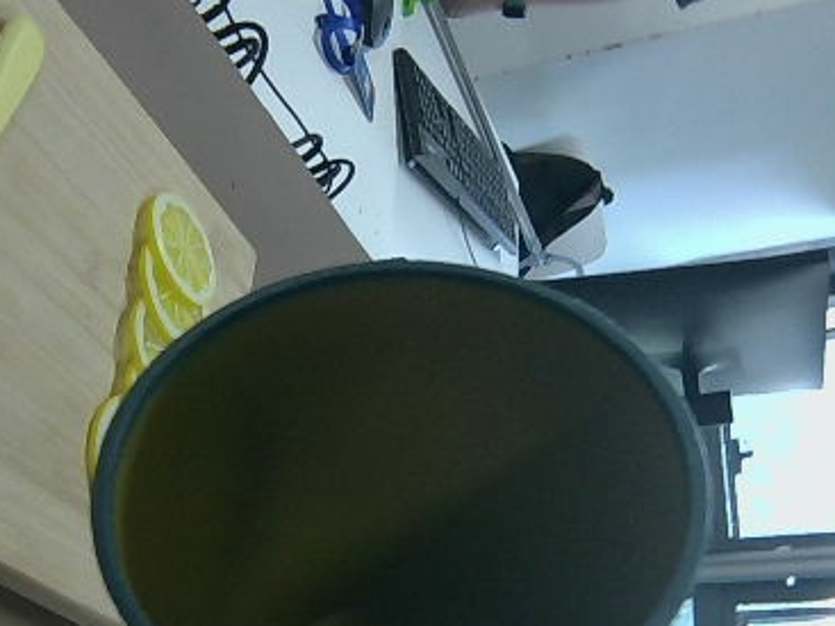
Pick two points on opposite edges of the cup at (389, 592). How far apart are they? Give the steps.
Real span: about 6.7 cm
Opposite edges: (112, 592), (688, 592)
Span in pixels = 688 - 112 = 576 px
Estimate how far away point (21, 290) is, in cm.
42.2
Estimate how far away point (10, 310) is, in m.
0.41
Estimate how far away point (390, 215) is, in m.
1.19
